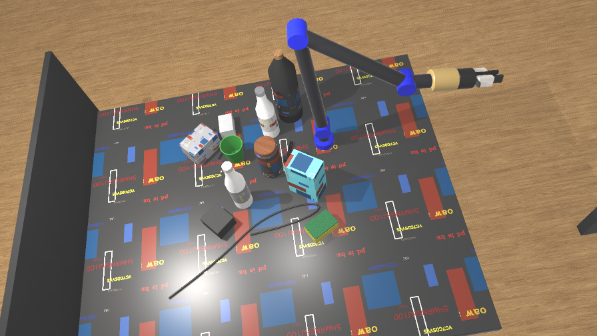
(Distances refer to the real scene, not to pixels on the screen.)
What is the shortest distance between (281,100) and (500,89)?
1605 mm

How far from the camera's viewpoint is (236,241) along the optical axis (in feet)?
4.849

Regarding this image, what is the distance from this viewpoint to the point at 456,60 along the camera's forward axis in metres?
2.775

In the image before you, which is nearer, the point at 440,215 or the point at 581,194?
the point at 440,215

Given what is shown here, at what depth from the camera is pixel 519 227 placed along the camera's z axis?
225.0 cm

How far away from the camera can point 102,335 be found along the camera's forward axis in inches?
54.64

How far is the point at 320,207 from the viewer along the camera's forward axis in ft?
4.954

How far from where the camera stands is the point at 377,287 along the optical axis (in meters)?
1.367

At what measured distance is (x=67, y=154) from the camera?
1524 mm

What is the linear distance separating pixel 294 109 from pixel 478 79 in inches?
23.52

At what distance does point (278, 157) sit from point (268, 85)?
1.283 feet

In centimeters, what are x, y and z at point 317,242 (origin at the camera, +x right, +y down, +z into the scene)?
(5.8, 22.6, 144.7)

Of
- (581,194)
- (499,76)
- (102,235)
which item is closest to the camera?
(499,76)

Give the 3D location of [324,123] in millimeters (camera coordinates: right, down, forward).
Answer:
(81, -142, 1496)

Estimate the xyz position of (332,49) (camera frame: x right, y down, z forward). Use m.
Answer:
(0.085, -0.301, 1.203)

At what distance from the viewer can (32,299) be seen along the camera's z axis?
1218 mm

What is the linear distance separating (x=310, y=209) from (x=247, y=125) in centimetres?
40.4

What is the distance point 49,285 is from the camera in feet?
4.266

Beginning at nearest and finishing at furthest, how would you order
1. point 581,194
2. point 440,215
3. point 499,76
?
point 499,76
point 440,215
point 581,194

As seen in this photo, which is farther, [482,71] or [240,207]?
[240,207]

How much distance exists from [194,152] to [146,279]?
0.429 metres

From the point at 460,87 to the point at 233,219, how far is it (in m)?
0.777
